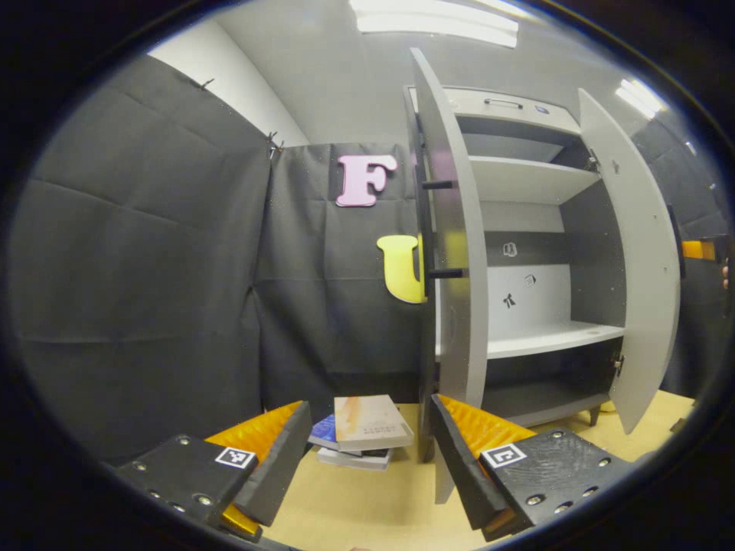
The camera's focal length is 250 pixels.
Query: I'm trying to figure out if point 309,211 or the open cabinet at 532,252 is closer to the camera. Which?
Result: the open cabinet at 532,252
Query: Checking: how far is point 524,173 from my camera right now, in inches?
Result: 19.2 in
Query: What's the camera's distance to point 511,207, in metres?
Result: 0.681 m
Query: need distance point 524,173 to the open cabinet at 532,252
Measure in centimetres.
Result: 30.2 cm
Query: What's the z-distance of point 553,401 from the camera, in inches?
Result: 15.7 in
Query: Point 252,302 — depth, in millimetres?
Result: 905 mm
